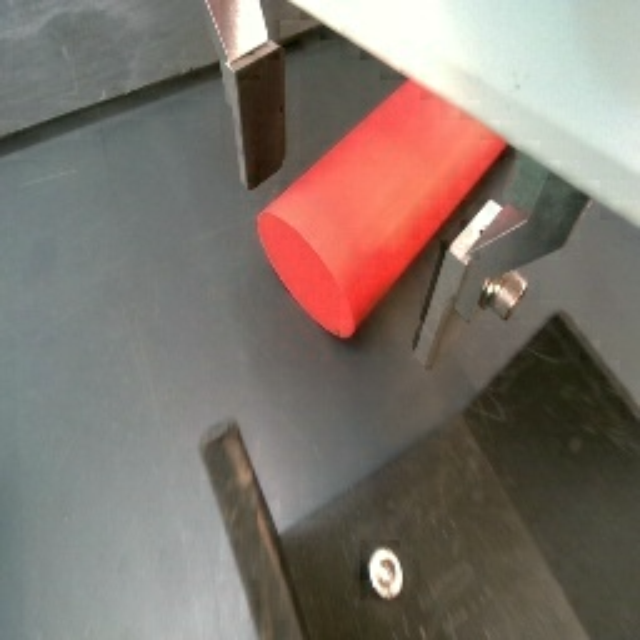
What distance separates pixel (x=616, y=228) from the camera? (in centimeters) It's roughly 18.1 centimeters from the lens.
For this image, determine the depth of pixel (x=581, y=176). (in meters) The camera is 0.062 meters from pixel (x=581, y=176).
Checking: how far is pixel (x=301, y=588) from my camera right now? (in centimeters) Estimated at 11.6 centimeters.
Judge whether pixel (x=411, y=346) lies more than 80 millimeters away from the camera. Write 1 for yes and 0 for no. 1
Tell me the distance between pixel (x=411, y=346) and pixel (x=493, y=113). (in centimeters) About 9.7 centimeters apart.
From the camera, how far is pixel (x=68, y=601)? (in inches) I'd say 4.8 inches.
